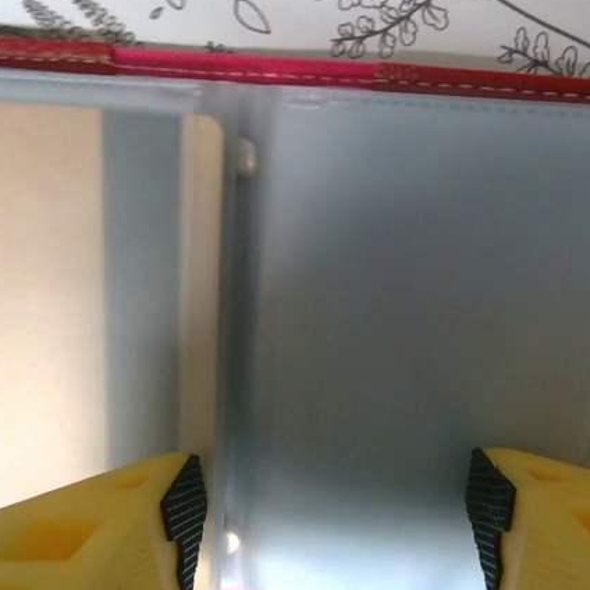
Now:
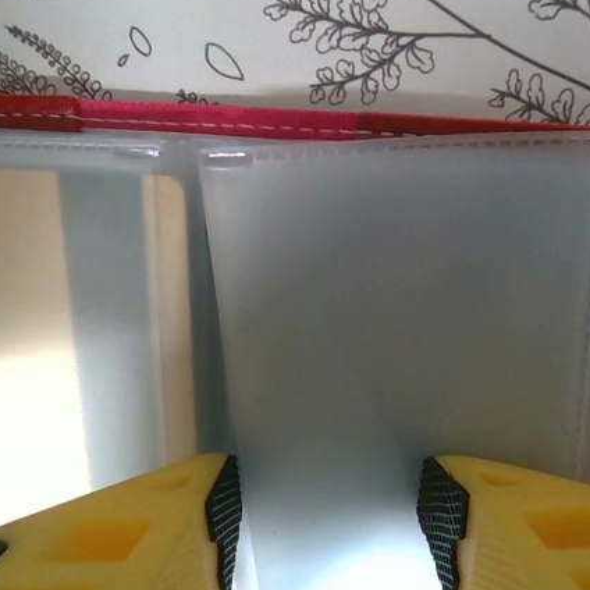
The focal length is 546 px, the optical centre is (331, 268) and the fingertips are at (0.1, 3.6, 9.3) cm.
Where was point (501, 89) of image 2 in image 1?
[510, 46]
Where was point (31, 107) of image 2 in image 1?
[68, 52]
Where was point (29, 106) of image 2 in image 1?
[67, 51]
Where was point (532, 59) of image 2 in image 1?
[538, 18]
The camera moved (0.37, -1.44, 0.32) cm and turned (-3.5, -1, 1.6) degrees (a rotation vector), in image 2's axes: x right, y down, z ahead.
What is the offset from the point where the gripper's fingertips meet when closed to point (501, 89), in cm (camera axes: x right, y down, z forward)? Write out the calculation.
Match in image 1: (510, 46)
Lens distortion: small
Corrected for the turn = (510, 46) rotated by (3.5, 1, -1.6) degrees = (519, -1)
Shift in y = -1 − 89 = -90 px
Pixels from centre = -1 − 268 = -269 px
Depth = (focal length × move down − pixels from centre × move ahead) / shift = (546 × (-1.44) − (-269) × 0.32) / (-90) = (-786.24 − (-86.08)) / (-90) = -700.16 / (-90) = 7.8 cm
Right of the camera = (x − centre x) × depth / focal length = (501 − 331) × 7.8 / 546 = 2.4 cm
Down from the camera = (y − centre y) × depth / focal length = (89 − 268) × 7.8 / 546 = -2.6 cm
Offset = (right, down, depth) − fingertips = (2.4, -2.6, 7.8) − (0.1, 3.6, 9.3) = (2.3, -6.2, -1.5) cm
Is that point where the fingertips would close? no
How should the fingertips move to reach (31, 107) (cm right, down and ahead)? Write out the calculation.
Match in image 1: (68, 52)
Lens distortion: small
Corrected for the turn = (68, 52) rotated by (3.5, 1, -1.6) degrees = (66, 22)
Shift in y = 22 − 107 = -85 px
Pixels from centre = 22 − 268 = -246 px
Depth = (focal length × move down − pixels from centre × move ahead) / shift = (546 × (-1.44) − (-246) × 0.32) / (-85) = (-786.24 − (-78.72)) / (-85) = -707.52 / (-85) = 8.3 cm
Right of the camera = (x − centre x) × depth / focal length = (31 − 331) × 8.3 / 546 = -4.6 cm
Down from the camera = (y − centre y) × depth / focal length = (107 − 268) × 8.3 / 546 = -2.4 cm
Offset = (right, down, depth) − fingertips = (-4.6, -2.4, 8.3) − (0.1, 3.6, 9.3) = (-4.7, -6.0, -1.0) cm
Is that point where the fingertips would close? no
